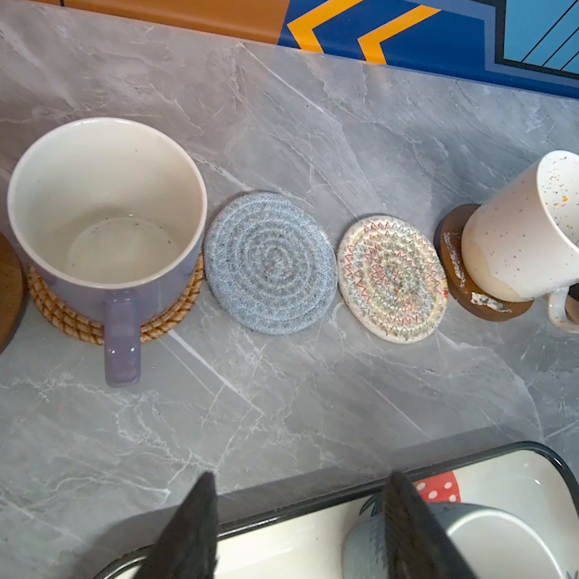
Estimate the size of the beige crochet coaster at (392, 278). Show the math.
Actual size ≈ 10.7 cm
Opposite edges: (361, 218), (421, 339)
Size in the image = √((421 − 361)² + (339 − 218)²) = 135 px
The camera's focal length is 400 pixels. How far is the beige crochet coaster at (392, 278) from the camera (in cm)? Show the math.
Distance = focal length × actual size ÷ size in the image = 400 × 10.7 ÷ 135 = 31.7 cm
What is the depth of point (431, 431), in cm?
30.2
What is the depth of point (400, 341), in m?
0.313
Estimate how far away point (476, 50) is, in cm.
48.7
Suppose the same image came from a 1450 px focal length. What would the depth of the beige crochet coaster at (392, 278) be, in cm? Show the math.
Distance = focal length × actual size ÷ size in the image = 1450 × 10.7 ÷ 135 = 114.9 cm
